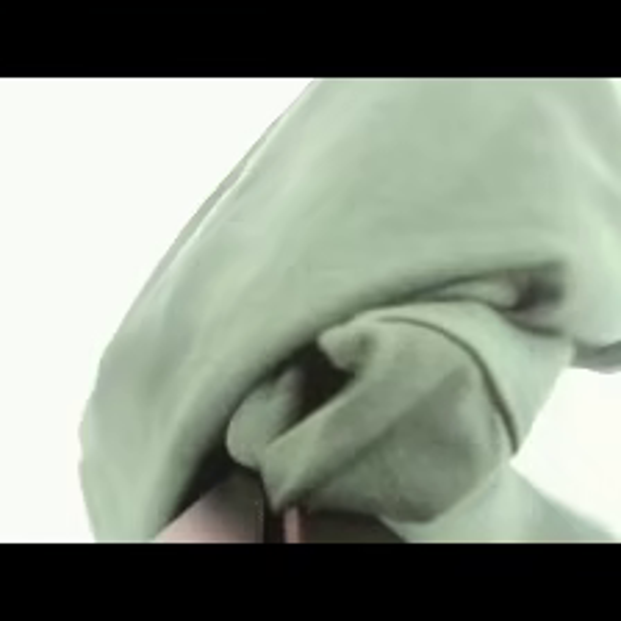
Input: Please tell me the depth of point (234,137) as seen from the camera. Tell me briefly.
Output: 40.4 centimeters.
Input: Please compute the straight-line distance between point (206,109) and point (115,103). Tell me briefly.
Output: Looks like 6.5 centimeters.
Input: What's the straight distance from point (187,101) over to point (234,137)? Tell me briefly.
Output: Around 4.2 centimeters, point to point.
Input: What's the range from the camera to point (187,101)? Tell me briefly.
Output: Maybe 41.3 centimeters.
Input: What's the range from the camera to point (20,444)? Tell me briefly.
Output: About 44.9 centimeters.
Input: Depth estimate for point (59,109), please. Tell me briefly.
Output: Approximately 44.0 centimeters.
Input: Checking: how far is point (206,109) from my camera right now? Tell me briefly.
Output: Somewhere near 41.1 centimeters.
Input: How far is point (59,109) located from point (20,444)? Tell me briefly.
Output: Close to 23.6 centimeters.
